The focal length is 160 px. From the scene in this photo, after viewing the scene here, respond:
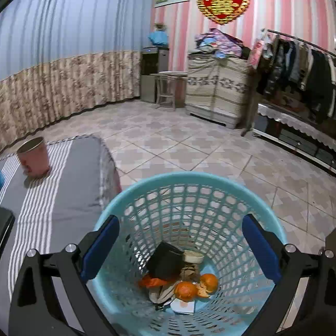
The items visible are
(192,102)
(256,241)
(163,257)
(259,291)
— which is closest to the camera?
(256,241)

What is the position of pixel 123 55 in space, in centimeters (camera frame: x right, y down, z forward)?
(-80.2, -191.6, 215.1)

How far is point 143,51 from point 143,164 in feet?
7.53

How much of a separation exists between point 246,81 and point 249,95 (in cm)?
25.0

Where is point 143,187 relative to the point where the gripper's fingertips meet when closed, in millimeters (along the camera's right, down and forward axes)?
(-47, -10, 107)

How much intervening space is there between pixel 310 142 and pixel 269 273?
1942 mm

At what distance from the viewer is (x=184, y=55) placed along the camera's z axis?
83.43 inches

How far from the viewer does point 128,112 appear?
7.081 feet

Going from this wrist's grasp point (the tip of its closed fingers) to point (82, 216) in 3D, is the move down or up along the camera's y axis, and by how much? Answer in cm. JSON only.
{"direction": "down", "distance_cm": 3.3}

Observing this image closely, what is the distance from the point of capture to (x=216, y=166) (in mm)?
1160

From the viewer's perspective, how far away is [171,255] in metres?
0.29

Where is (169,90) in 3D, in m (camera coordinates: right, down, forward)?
(0.010, -1.277, 2.396)

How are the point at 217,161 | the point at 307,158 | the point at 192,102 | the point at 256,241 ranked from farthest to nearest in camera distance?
the point at 192,102, the point at 307,158, the point at 217,161, the point at 256,241

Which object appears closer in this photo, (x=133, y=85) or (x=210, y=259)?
(x=210, y=259)

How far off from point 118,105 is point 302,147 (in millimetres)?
2759

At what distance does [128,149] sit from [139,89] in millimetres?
1977

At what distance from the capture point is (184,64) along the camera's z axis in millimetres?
2213

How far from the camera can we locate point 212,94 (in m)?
1.72

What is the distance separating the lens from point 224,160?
48.11 inches

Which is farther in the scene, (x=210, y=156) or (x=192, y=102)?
(x=192, y=102)

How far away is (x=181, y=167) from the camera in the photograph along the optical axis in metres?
1.13

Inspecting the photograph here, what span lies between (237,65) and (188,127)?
930mm

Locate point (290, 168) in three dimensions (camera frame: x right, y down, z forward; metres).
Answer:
(1.146, 0.001, 1.176)

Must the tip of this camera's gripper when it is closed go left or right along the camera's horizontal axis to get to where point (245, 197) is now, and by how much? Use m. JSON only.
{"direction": "right", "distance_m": 0.111}

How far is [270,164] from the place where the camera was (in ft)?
3.94

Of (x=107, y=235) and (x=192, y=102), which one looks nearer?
(x=107, y=235)

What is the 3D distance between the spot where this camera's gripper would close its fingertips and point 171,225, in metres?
0.20
